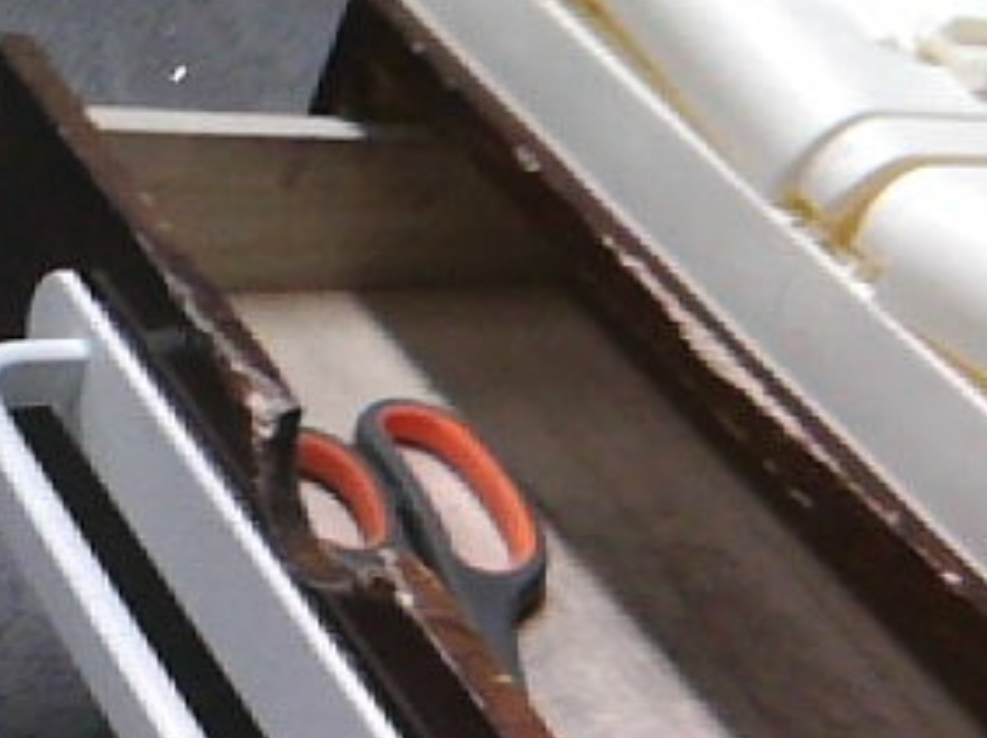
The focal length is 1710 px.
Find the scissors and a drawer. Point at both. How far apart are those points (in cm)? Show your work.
Scissors: pixel (407, 452), depth ~ 43.6 cm
Drawer: pixel (757, 645), depth ~ 42.8 cm
Offset across the image ~ 10.1 cm
Depth offset = 43.6 - 42.8 = 0.8 cm
Total distance = sqrt(offset across the image**2 + depth offset**2) = sqrt(10.1**2 + 0.8**2) = 10.1 cm
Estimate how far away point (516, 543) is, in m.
0.414
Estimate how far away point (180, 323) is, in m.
0.333
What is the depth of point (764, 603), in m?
0.442
